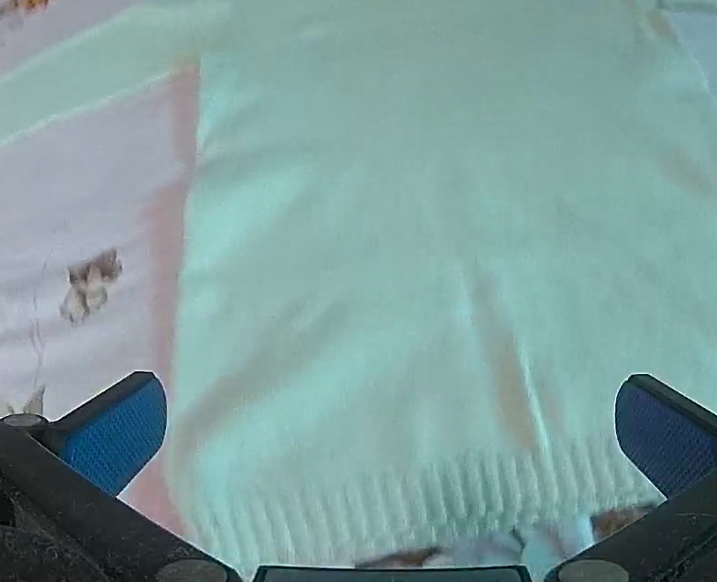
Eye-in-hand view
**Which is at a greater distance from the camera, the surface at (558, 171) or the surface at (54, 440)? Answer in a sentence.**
It would be the surface at (558, 171).

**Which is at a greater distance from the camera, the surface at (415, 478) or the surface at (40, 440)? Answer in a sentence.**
It would be the surface at (415, 478).

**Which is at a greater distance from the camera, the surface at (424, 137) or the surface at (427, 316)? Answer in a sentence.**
It would be the surface at (424, 137).

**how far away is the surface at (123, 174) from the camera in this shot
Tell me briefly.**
0.461 meters, roughly.

